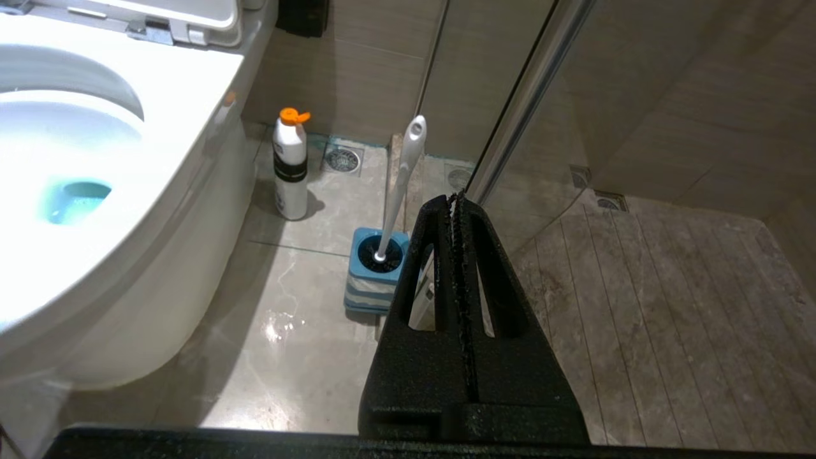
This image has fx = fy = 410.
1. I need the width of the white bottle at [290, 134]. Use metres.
0.061 m
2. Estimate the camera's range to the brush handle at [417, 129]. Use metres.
0.516 m
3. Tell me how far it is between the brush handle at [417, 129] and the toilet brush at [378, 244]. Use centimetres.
26.9 cm
